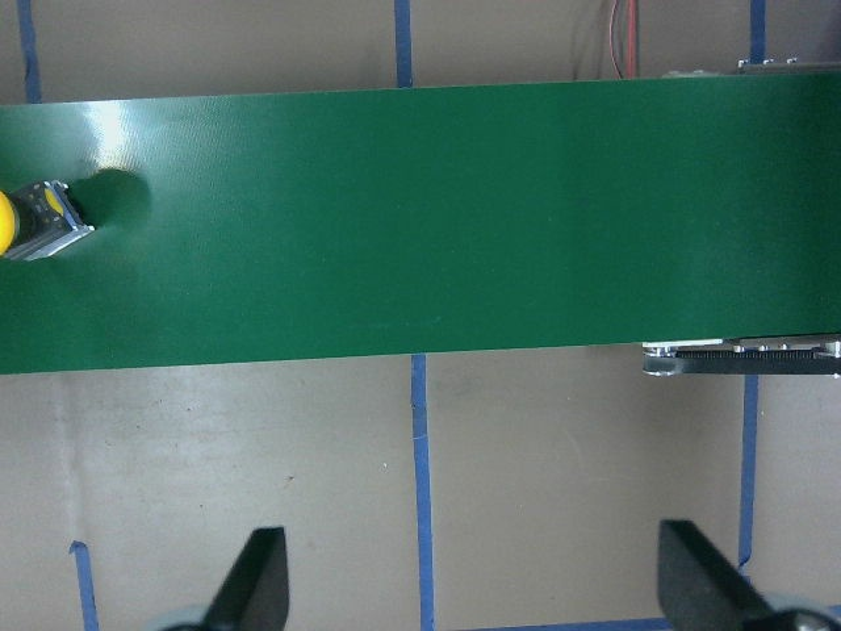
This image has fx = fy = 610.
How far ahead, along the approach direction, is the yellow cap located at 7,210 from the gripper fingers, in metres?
0.141m.
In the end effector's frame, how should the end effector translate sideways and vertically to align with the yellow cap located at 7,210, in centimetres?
Left: 21.1cm, then up: 9.3cm.
